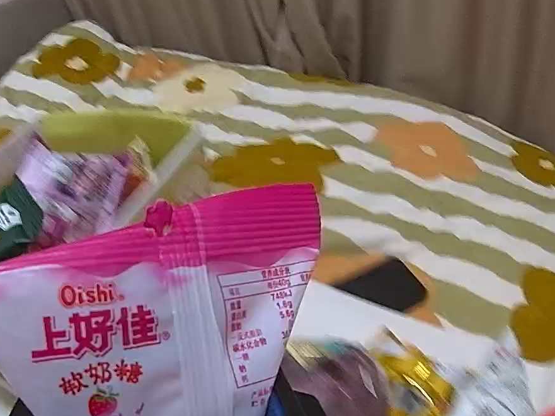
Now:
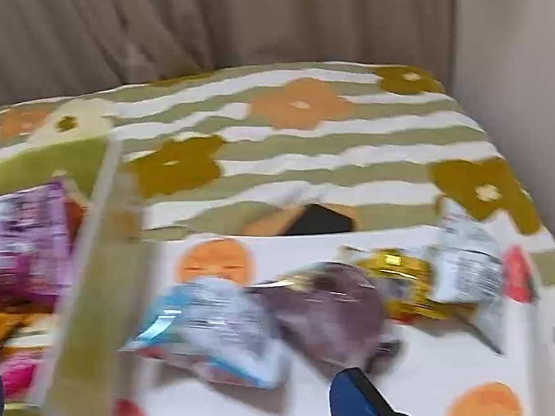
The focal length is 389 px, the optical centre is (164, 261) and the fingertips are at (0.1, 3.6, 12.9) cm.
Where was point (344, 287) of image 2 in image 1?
[349, 382]
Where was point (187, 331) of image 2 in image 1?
[183, 363]
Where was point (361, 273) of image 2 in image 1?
[375, 373]
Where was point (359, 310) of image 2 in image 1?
[348, 413]
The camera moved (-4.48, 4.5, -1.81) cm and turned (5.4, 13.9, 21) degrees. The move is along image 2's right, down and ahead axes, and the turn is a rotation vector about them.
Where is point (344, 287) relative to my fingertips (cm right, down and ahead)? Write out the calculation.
In image 1: (349, 382)
Lens distortion: large, but it has little effect on this depth
With the camera's turn undone = (349, 382) rotated by (-5.4, -13.9, -21) degrees = (283, 356)
Parallax in y = 356 - 287 = 69 px
Pixels from centre = 356 - 261 = 95 px
Depth = (focal length · move down - pixels from centre · move ahead) / parallax = (389 · 4.5 - 95 · (-1.81)) / 69 = (1750.5 - (-171.95)) / 69 = 1922.45 / 69 = 27.9 cm
Right of the camera ≈ 14.1 cm
Down from the camera ≈ 2.0 cm
Offset = (right, down, depth) - fingertips = (14.1, 2.0, 27.9) - (0.1, 3.6, 12.9) = (14.0, -1.6, 15.0) cm
Would the fingertips close on that exact spot? no
